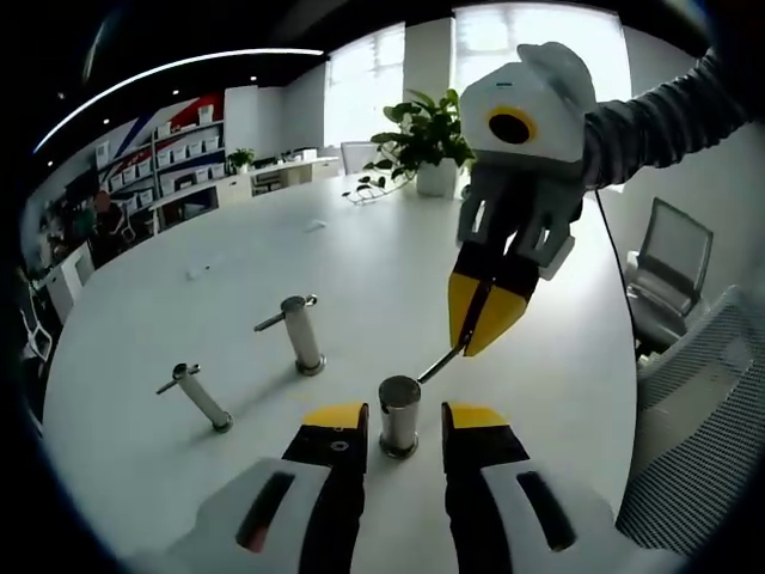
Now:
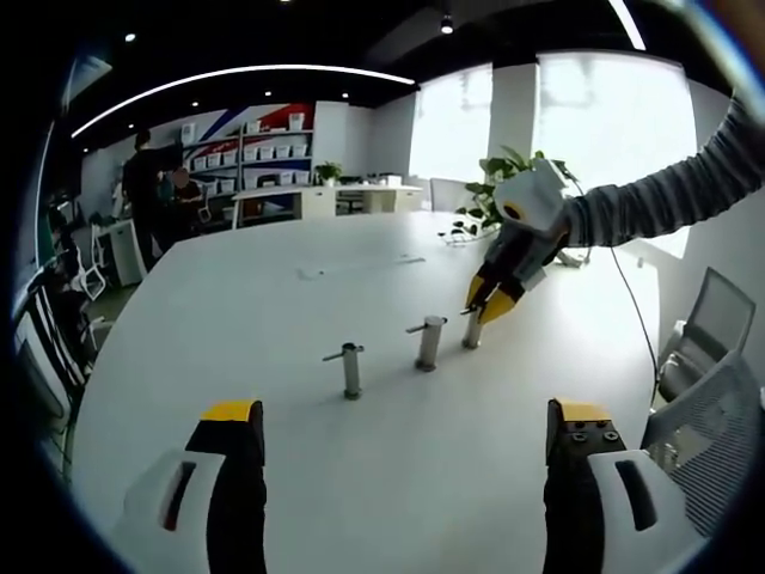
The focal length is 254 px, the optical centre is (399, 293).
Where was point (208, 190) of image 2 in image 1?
[128, 208]
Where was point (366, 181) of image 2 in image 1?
[280, 160]
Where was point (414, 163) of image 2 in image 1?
[327, 133]
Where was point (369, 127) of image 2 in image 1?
[281, 106]
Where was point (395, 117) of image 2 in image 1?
[305, 92]
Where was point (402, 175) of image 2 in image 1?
[316, 147]
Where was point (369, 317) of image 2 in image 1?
[249, 310]
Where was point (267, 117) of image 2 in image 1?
[177, 117]
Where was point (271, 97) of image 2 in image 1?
[180, 95]
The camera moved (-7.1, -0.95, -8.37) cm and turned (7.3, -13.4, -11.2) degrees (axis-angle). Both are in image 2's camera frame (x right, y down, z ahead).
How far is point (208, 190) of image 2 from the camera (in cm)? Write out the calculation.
In image 1: (128, 208)
Lens distortion: too large to triangulate
Depth: about 357.0 cm
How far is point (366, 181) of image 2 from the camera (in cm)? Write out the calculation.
In image 1: (280, 160)
Lens distortion: too large to triangulate
Depth: about 356.1 cm
